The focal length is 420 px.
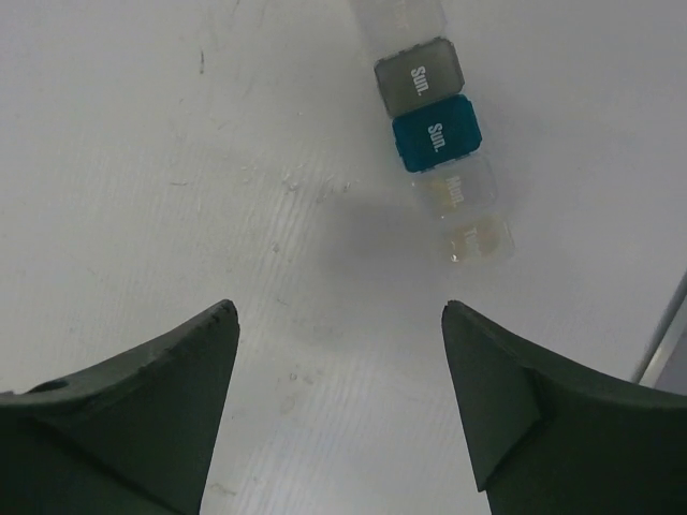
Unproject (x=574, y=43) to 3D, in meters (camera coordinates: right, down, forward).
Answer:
(0.119, -0.112, 0.214)

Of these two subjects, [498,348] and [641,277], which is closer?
[498,348]

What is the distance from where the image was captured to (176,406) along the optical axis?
0.309 feet

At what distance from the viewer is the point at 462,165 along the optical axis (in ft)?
0.74

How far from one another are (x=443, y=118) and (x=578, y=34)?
8.7 centimetres

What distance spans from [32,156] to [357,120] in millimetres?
194

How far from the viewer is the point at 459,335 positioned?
12.8cm

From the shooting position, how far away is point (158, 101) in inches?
9.26

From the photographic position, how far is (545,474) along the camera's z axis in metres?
0.08

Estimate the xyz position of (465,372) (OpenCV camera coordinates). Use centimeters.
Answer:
(3.6, 3.3, 12.4)

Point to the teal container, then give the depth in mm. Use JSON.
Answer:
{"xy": [437, 133], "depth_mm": 204}

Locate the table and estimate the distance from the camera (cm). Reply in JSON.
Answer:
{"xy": [162, 161], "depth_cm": 24.0}

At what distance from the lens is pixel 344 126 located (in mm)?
229

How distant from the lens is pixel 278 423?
259mm

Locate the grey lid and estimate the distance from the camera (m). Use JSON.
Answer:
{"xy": [419, 75], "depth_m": 0.201}

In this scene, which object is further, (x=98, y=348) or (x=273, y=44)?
(x=98, y=348)

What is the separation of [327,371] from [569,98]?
202mm

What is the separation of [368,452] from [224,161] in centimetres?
19.4

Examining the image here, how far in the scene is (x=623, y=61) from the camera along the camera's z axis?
21.3 centimetres

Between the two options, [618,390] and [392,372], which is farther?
[392,372]
